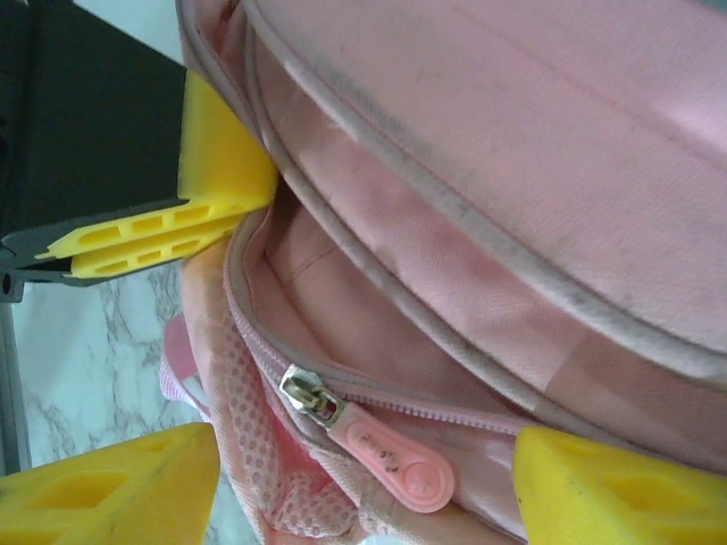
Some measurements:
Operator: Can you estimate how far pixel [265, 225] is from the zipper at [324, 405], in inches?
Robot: Just about 2.3 inches.
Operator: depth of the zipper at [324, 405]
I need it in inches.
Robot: The zipper at [324, 405] sits about 4.2 inches away.
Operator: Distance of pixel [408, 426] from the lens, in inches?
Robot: Pixel [408, 426] sits about 4.2 inches away.
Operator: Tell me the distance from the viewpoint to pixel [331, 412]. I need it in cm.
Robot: It's about 10.7 centimetres away.
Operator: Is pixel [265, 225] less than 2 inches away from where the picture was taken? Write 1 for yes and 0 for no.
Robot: 0
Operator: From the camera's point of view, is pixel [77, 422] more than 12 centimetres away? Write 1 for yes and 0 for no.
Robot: 1
